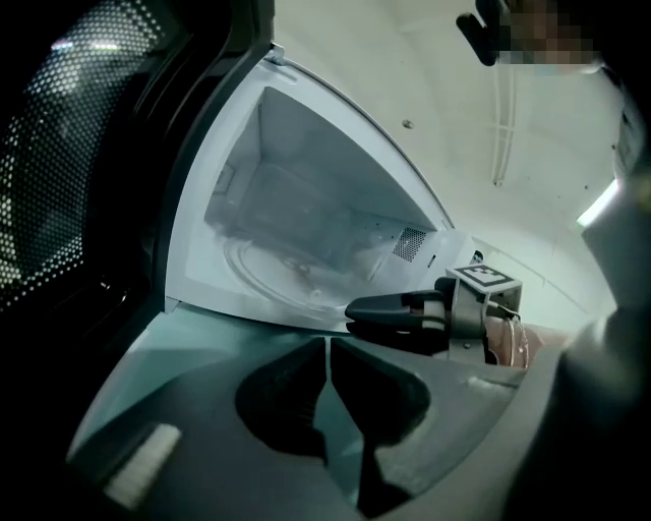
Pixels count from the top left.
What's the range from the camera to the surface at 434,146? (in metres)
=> Approx. 2.197 m.
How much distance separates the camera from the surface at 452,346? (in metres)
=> Approx. 0.091 m.
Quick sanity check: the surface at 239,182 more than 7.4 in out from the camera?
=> Yes.
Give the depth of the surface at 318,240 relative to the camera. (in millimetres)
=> Approx. 431 mm.
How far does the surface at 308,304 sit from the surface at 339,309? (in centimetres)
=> Approx. 5.0 cm.
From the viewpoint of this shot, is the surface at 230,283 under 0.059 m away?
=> No.
